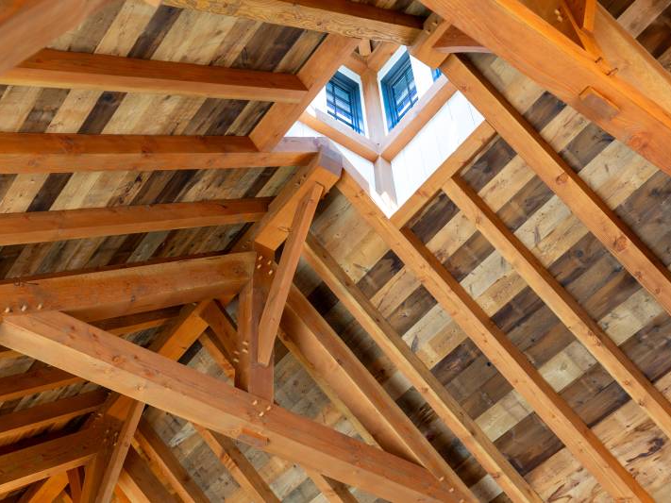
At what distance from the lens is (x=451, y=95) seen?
4497mm

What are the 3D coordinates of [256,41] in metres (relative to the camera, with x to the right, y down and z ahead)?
(-0.34, -0.89, 3.29)

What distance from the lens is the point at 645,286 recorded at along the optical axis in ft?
12.2

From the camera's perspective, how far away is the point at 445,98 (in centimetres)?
454

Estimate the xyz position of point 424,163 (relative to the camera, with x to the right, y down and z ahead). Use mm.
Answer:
(495, -490, 4332)

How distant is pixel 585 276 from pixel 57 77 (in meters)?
2.72

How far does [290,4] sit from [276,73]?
68 cm

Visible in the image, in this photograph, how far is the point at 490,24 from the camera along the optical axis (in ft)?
7.24

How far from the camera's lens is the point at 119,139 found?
3.26 metres

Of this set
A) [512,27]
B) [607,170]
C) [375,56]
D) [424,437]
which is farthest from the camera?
[375,56]

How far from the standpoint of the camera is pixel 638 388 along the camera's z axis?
398cm

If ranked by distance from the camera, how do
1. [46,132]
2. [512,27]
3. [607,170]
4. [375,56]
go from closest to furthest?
1. [512,27]
2. [46,132]
3. [607,170]
4. [375,56]

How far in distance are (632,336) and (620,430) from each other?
0.58 metres

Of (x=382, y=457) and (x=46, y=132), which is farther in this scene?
(x=382, y=457)

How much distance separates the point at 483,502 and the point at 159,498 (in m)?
2.37

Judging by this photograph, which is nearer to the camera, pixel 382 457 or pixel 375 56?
pixel 382 457

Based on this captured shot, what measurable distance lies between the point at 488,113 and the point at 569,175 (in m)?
0.48

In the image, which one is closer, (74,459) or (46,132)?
(46,132)

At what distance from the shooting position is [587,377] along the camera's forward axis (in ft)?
13.9

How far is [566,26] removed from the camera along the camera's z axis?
7.94 ft

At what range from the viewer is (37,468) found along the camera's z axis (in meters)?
5.09

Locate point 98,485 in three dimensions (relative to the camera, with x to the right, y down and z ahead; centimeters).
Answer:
(-157, 156, 514)

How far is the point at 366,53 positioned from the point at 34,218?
3.65 metres
